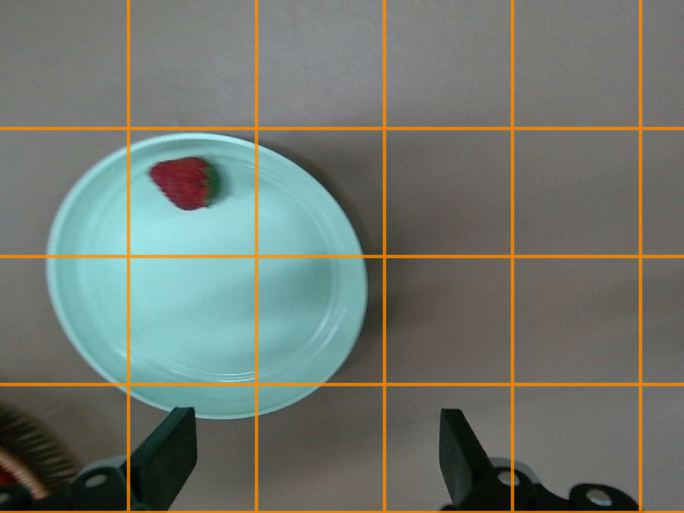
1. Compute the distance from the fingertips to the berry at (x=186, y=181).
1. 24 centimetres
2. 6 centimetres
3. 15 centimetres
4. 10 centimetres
3.
